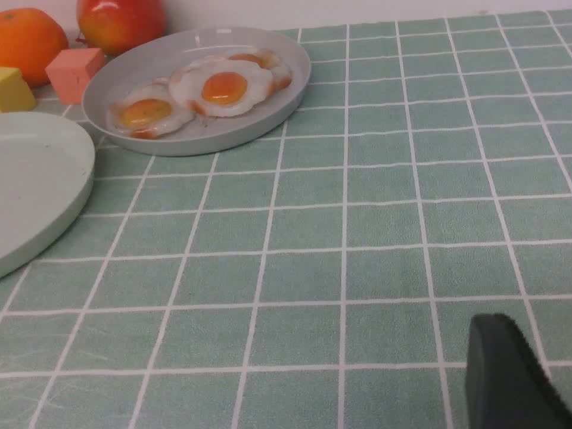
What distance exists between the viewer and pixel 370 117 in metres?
0.418

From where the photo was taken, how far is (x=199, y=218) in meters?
0.355

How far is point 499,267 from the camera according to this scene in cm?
28.8

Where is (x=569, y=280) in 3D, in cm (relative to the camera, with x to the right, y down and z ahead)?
(14.9, 3.5, 27.4)

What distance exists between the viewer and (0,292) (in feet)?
1.092

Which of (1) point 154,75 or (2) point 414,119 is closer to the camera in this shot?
(2) point 414,119

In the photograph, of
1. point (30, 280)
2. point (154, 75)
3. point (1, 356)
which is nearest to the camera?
point (1, 356)

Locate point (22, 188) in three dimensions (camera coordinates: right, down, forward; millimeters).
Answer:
(-184, -18, 402)

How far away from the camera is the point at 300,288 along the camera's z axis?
0.980ft

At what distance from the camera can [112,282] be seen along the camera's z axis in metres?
0.325

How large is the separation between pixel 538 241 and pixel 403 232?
0.076 meters

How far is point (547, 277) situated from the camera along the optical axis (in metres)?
0.277

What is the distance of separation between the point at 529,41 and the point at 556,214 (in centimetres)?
23.6

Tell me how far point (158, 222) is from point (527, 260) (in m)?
0.227

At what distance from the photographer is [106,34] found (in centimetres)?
50.4

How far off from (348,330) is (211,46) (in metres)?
0.351

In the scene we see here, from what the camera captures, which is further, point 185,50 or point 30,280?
point 185,50

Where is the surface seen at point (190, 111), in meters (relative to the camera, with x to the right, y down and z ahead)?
(-0.075, -0.082, 0.441)

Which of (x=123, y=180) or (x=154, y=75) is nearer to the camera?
(x=123, y=180)

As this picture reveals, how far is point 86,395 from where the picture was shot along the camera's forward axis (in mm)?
270

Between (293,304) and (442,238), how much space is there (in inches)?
3.78

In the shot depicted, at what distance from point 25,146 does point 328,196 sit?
24.8cm

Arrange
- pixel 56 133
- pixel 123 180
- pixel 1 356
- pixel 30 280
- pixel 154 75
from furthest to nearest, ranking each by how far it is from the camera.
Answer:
pixel 154 75, pixel 56 133, pixel 123 180, pixel 30 280, pixel 1 356
